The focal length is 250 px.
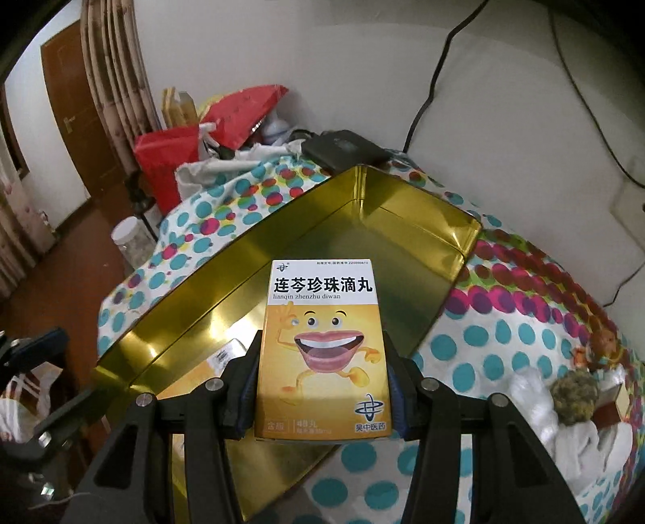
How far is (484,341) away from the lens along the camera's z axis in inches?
7.12

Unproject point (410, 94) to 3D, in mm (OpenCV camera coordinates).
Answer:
(125, -255, 268)

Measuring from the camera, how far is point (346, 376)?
8.9cm

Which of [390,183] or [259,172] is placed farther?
[259,172]

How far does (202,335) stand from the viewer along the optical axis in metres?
0.19

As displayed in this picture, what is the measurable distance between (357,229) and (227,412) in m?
0.23

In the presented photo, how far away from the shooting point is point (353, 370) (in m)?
0.09

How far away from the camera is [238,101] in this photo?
1.390ft

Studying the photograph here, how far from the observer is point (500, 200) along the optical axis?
0.26 meters

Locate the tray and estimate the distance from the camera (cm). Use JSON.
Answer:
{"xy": [403, 226], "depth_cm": 26.2}

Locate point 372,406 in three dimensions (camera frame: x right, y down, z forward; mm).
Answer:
(19, 50, 83)

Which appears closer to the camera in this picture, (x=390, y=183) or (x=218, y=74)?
(x=390, y=183)

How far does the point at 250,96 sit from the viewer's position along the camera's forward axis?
0.42 m

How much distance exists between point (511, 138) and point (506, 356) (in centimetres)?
24.9

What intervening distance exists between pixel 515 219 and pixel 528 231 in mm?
26

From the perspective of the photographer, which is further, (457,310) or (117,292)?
(117,292)

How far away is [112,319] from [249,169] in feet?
0.95

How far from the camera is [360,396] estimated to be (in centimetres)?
8.5
